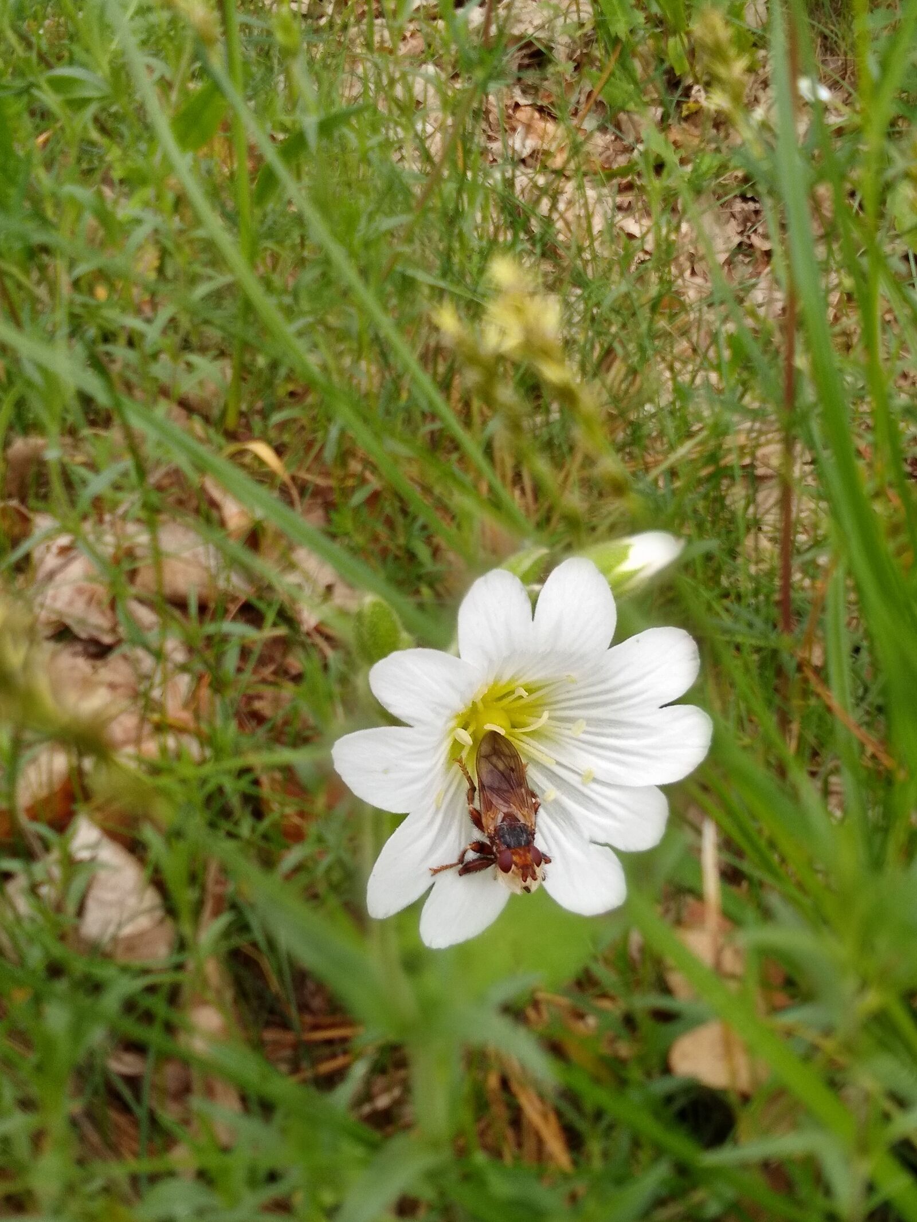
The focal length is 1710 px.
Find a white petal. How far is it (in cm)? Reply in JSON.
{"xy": [636, 746], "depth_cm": 11.1}
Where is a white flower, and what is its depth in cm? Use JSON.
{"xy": [554, 733], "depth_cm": 11.5}
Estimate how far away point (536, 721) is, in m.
0.11
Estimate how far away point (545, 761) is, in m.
0.11
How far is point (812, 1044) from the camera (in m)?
0.10
